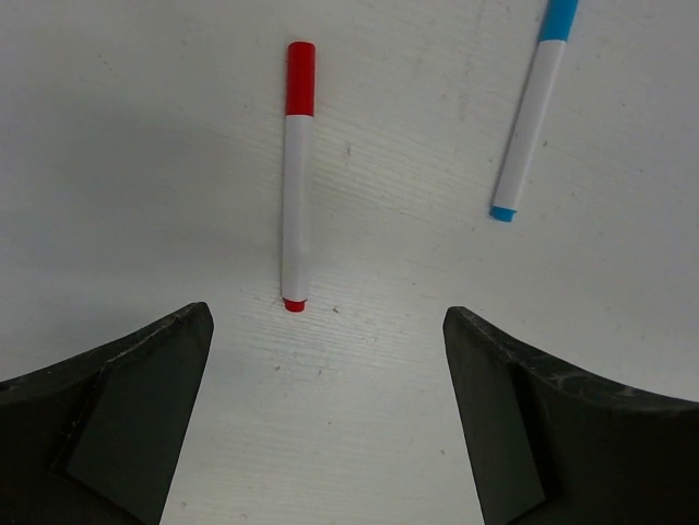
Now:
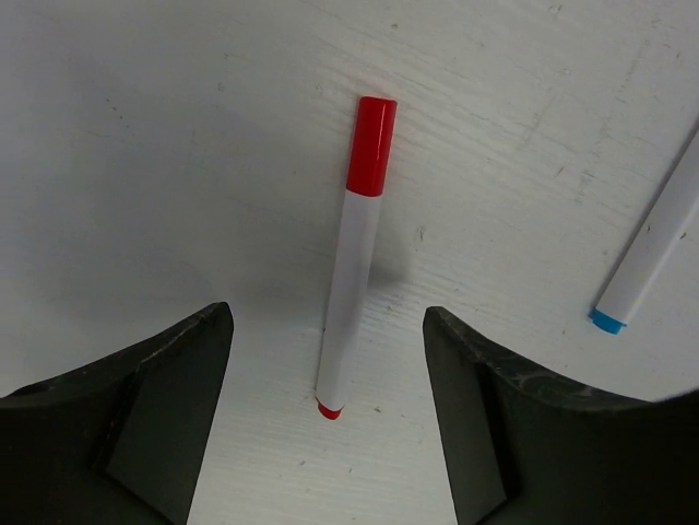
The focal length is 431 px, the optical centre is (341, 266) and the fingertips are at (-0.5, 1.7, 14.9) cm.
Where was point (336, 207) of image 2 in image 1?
[280, 136]
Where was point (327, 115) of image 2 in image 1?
[264, 61]
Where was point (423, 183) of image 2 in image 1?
[343, 110]
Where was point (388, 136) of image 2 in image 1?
[312, 72]
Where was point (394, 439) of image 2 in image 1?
[354, 336]
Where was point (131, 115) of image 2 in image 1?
[118, 68]
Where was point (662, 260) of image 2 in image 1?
[530, 158]
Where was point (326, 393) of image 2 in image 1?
[289, 290]
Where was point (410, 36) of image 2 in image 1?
out of view
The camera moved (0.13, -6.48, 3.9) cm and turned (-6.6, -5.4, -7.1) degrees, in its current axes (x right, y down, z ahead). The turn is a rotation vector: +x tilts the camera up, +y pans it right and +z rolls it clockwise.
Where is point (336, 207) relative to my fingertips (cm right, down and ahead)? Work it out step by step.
Match in image 1: (280, 136)
Lens distortion: small
With the camera's turn undone = (280, 136) rotated by (6.6, 5.4, 7.1) degrees = (339, 77)
Disparity in y = 77 - 207 = -130 px
Pixels from centre = 77 - 266 = -189 px
Depth = (focal length * move down - pixels from centre * move ahead) / disparity = (431 * (-6.48) - (-189) * 3.9) / (-130) = (-2792.88 - (-737.1)) / (-130) = -2055.78 / (-130) = 15.8 cm
Right of the camera = (x - centre x) * depth / focal length = (336 - 341) * 15.8 / 431 = -0.2 cm
Down from the camera = (y - centre y) * depth / focal length = (207 - 266) * 15.8 / 431 = -2.2 cm
Offset = (right, down, depth) - fingertips = (-0.2, -2.2, 15.8) - (-0.5, 1.7, 14.9) = (0.3, -3.9, 0.9) cm
Is that point where the fingertips would close? no
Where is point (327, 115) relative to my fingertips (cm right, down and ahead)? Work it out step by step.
Match in image 1: (264, 61)
Lens distortion: small
With the camera's turn undone = (264, 61) rotated by (6.6, 5.4, 7.1) degrees = (332, -7)
Disparity in y = -7 - 115 = -122 px
Pixels from centre = -7 - 266 = -273 px
Depth = (focal length * move down - pixels from centre * move ahead) / disparity = (431 * (-6.48) - (-273) * 3.9) / (-122) = (-2792.88 - (-1064.7)) / (-122) = -1728.18 / (-122) = 14.2 cm
Right of the camera = (x - centre x) * depth / focal length = (327 - 341) * 14.2 / 431 = -0.5 cm
Down from the camera = (y - centre y) * depth / focal length = (115 - 266) * 14.2 / 431 = -5.0 cm
Offset = (right, down, depth) - fingertips = (-0.5, -5.0, 14.2) - (-0.5, 1.7, 14.9) = (0.0, -6.7, -0.7) cm
Is that point where the fingertips would close? no
